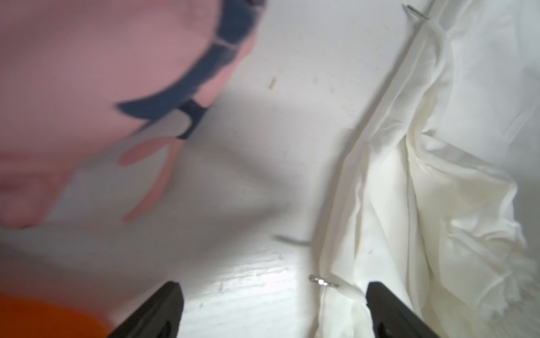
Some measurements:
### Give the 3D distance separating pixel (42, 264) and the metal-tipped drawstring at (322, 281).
13.3 cm or so.

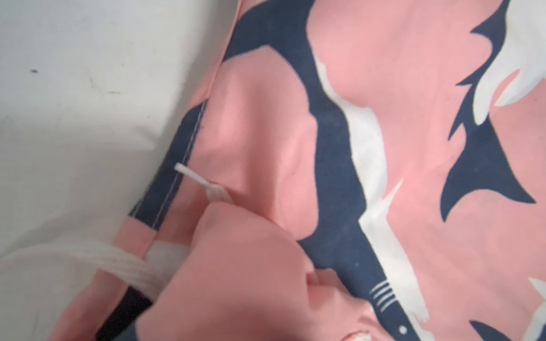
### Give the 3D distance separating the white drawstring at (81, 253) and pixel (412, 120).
12.4 cm or so.

